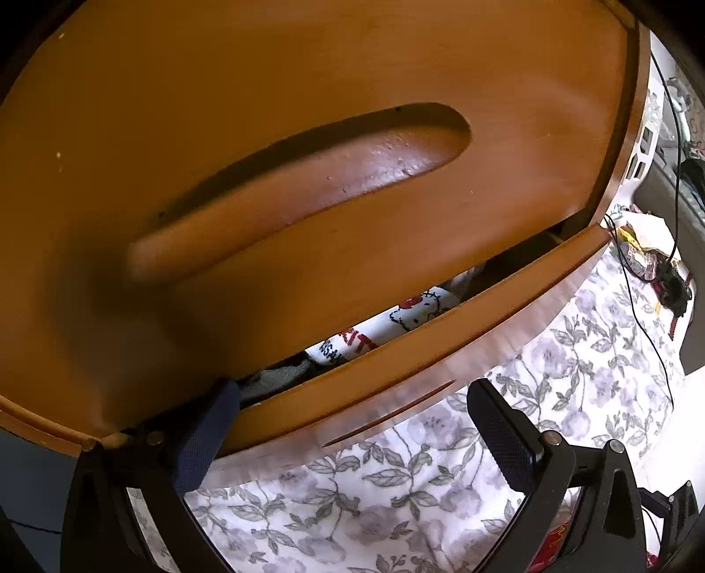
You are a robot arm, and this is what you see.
### Looking at this photo, what's the depth of pixel (321, 516)? No need to be exact.
The depth is 26 centimeters.

### Is pixel (238, 503) out past 10 centimeters from the camera? (Y/N)
Y.

### Work out how far pixel (365, 522) is from the camera's viewpoint. No need to be exact.
Estimated at 25 centimeters.

### Can you tell how far pixel (559, 385) is from the camera? No need to be exact.
Around 28 centimeters.

### Quick one: how much further out is pixel (257, 491) than pixel (427, 522)? No need to be exact.
By about 5 centimeters.

### Distance of pixel (354, 496) from the lens? No need to be exact.
Close to 27 centimeters.

